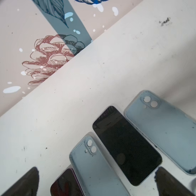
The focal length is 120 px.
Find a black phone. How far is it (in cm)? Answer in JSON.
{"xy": [127, 144], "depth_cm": 24.3}
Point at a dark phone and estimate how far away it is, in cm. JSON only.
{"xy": [66, 190], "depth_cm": 25.9}
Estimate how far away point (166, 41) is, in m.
0.300
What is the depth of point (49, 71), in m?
0.484
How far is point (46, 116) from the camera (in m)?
0.398
